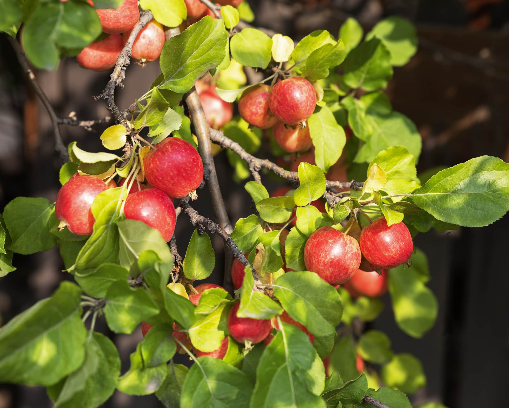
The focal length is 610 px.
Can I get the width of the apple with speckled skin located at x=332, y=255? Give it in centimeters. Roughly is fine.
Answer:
It's about 4 centimetres across.
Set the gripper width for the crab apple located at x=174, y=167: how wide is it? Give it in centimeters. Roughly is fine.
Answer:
I'd put it at 4 centimetres.
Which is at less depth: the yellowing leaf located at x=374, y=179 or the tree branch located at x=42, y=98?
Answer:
The yellowing leaf, I think.
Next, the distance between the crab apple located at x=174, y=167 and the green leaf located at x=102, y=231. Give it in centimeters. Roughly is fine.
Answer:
roughly 6 centimetres
